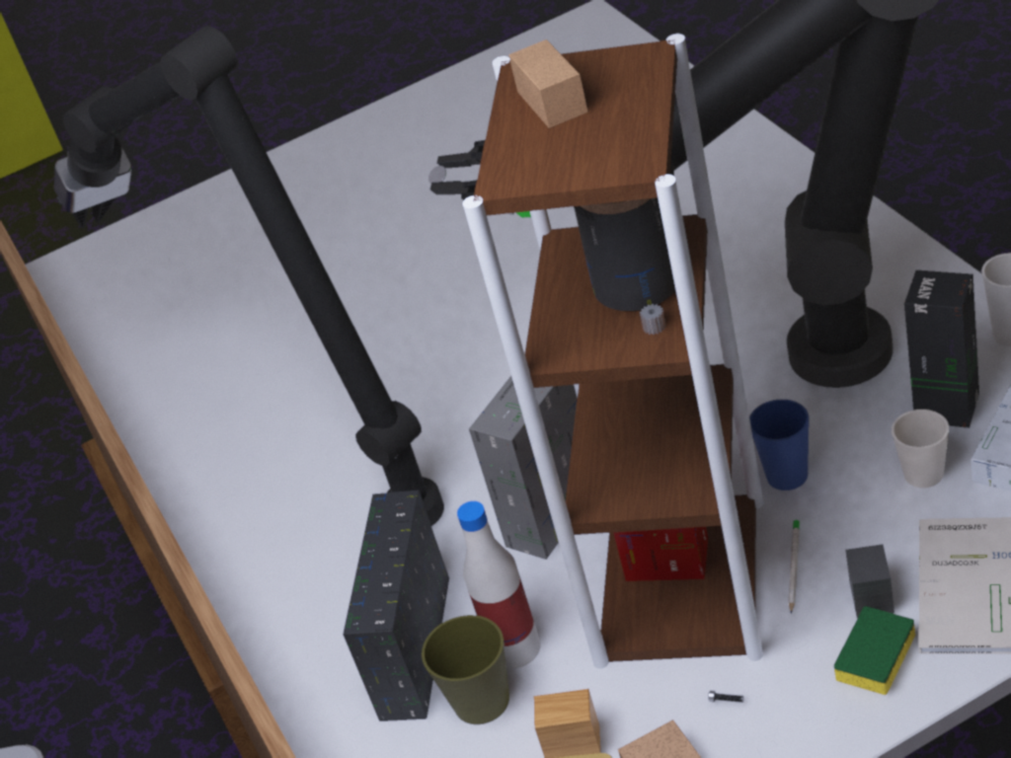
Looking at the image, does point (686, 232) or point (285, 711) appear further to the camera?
point (285, 711)

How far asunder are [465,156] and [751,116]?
29.68 inches

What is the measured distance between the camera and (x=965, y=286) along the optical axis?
2.062 m

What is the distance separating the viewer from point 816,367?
2.249 meters

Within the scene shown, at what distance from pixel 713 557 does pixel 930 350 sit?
0.354 meters

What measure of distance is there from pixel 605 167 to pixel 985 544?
2.365 ft

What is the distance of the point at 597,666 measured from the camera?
200.4cm

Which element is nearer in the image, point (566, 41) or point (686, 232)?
point (686, 232)

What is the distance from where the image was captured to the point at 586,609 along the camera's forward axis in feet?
6.364

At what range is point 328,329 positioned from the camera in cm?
205.6

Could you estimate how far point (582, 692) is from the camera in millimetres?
1903

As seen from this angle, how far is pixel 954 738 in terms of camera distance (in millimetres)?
2676

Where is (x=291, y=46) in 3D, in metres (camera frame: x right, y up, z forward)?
(-0.563, 0.876, 4.693)

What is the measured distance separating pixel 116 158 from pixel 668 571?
83.5 cm

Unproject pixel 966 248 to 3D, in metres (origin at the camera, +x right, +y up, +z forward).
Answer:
(0.908, 0.258, 3.509)

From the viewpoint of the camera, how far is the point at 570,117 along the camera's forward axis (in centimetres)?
165.5

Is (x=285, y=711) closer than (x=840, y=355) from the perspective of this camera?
Yes
